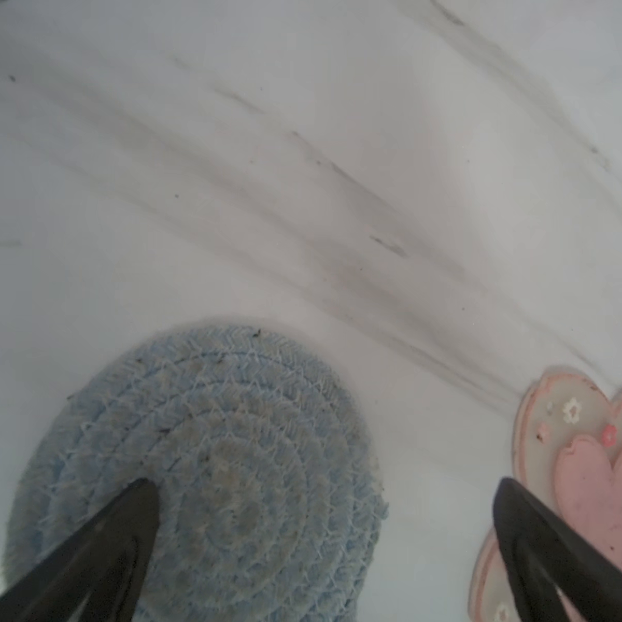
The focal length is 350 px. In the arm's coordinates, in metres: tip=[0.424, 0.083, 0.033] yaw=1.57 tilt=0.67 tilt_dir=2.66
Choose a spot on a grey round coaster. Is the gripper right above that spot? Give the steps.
Grey round coaster: at (221, 473)
Where the gripper would land: (301, 479)
Offset right in the picture ≈ -0.025 m
Offset up in the picture ≈ 0.005 m
Picture right, in the arm's axes = (cos(yaw), sin(yaw)) = (cos(1.57), sin(1.57)) = (0.001, 1.000)
Picture up, in the arm's axes = (-sin(yaw), cos(yaw)) = (-1.000, 0.001)
Move = offset right * picture right + offset up * picture up = -0.025 * (0.001, 1.000) + 0.005 * (-1.000, 0.001) = (-0.005, -0.025) m
Goal = tip + move = (0.424, 0.083) + (-0.005, -0.025) = (0.419, 0.058) m
Distance to move = sqrt((-0.005)^2 + (-0.025)^2) = 0.025 m
Lined up (within 0.02 m)? 0.025 >= 0.02, so no
